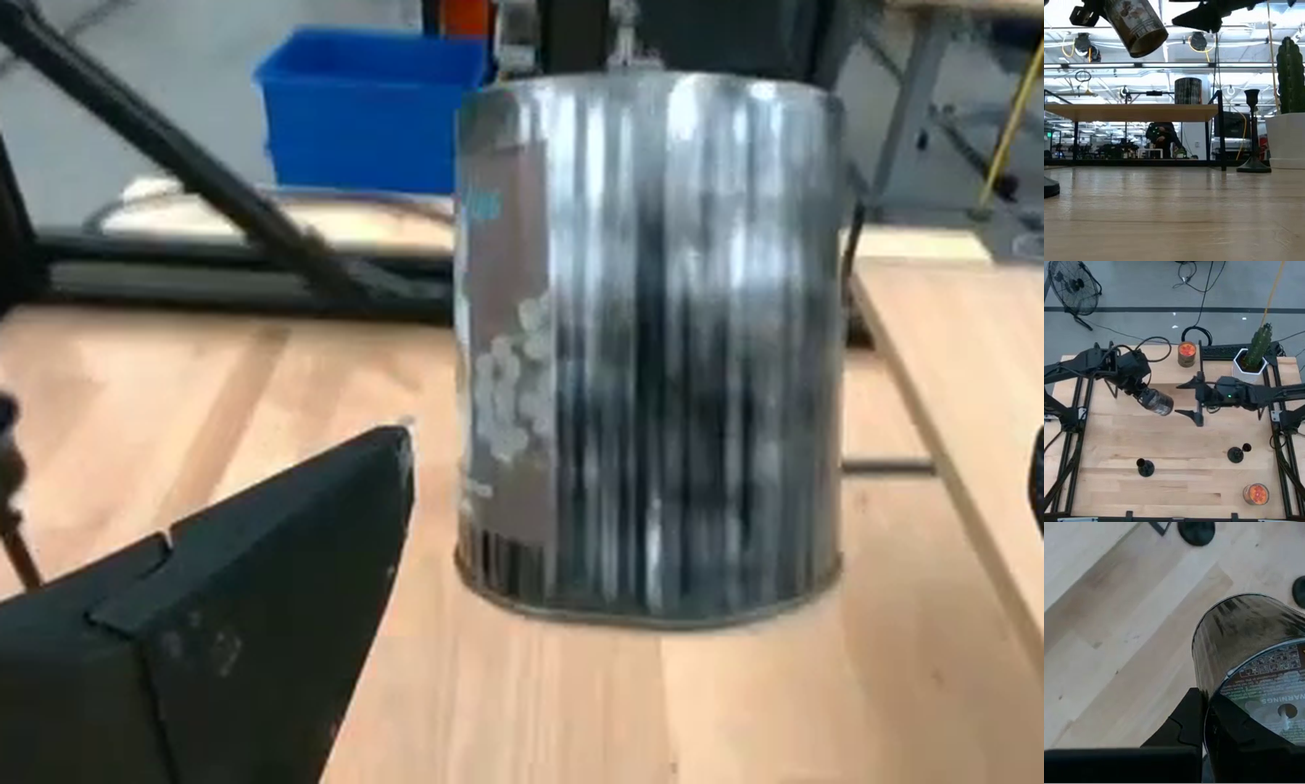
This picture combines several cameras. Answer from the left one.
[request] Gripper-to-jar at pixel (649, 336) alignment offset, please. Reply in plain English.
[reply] Jog 0.008 m left and 0.007 m up.
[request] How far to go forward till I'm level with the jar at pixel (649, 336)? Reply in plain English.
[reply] Close to 0.026 m.
